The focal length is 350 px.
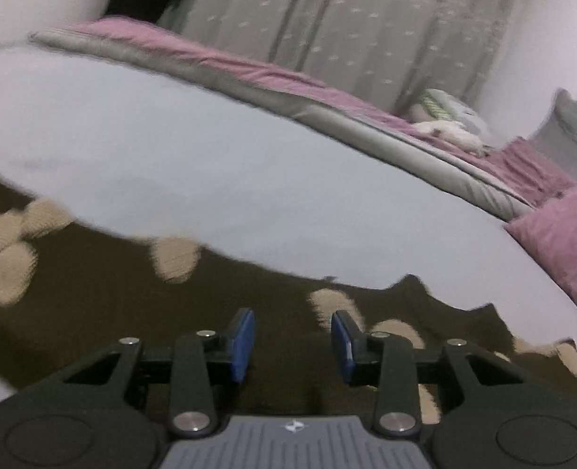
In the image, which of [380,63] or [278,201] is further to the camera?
[380,63]

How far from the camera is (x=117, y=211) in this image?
0.286 m

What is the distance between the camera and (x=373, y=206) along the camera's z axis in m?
0.552

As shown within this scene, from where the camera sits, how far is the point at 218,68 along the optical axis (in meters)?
0.888

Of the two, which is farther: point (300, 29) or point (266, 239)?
point (300, 29)

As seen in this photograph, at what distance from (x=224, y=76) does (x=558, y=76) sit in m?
1.879

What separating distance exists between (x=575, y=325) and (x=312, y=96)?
2.743 ft

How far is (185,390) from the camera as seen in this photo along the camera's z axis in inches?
2.79

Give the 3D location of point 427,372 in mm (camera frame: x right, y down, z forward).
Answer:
(40, 40, 90)

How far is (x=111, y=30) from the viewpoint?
0.942 metres

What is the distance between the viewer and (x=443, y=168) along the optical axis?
0.902m

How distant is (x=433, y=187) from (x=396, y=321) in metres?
0.740

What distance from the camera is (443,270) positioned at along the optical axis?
44.0 centimetres

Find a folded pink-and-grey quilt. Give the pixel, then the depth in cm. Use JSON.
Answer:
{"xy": [337, 108], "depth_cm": 90.0}

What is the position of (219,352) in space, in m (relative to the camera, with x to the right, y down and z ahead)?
(-0.021, 0.035, 0.099)

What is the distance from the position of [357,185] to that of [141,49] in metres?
0.778

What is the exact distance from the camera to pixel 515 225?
835 mm

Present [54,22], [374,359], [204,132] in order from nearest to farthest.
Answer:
[374,359], [204,132], [54,22]

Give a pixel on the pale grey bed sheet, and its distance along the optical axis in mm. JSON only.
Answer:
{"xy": [196, 153], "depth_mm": 471}
